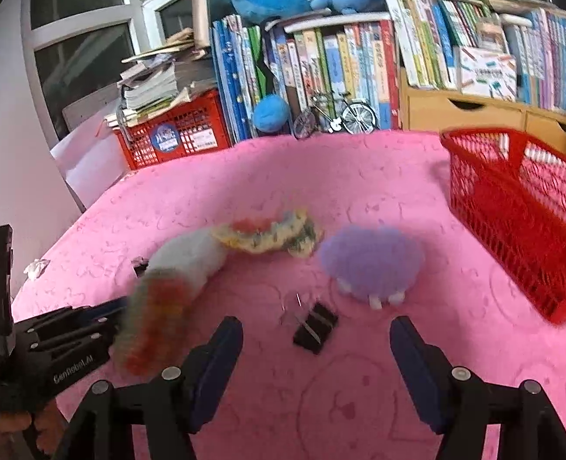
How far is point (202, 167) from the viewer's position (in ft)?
1.654

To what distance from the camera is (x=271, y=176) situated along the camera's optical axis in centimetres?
39.2

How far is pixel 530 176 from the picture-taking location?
0.209 metres

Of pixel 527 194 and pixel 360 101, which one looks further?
pixel 360 101

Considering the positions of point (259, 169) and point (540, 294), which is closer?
point (540, 294)

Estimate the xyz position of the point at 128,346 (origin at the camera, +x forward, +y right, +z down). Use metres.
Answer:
(0.148, -0.109, 0.076)

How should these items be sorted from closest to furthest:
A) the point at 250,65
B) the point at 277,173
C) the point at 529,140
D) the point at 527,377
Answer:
the point at 527,377 < the point at 529,140 < the point at 277,173 < the point at 250,65

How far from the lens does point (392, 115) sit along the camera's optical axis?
17.36 inches

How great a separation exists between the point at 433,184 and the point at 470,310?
0.186 metres

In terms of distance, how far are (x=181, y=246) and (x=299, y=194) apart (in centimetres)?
16.0

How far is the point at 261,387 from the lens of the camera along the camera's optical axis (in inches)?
5.99

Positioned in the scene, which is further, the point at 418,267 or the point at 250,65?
the point at 250,65

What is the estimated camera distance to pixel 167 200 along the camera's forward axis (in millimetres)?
424

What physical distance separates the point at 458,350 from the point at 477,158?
14.5 cm

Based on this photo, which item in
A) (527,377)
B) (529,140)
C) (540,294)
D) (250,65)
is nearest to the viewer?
(527,377)

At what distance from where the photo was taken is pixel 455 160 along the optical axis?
0.663ft

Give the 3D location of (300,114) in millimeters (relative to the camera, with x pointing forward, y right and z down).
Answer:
(515, 30, -239)

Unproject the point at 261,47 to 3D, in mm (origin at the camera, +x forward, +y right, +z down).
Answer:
(437, -54, -361)

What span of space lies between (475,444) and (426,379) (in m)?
0.031

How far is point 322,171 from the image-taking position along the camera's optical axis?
1.205ft

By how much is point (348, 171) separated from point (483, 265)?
0.219 m

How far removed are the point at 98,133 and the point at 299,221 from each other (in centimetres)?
69.1

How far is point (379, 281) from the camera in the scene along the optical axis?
0.169 m
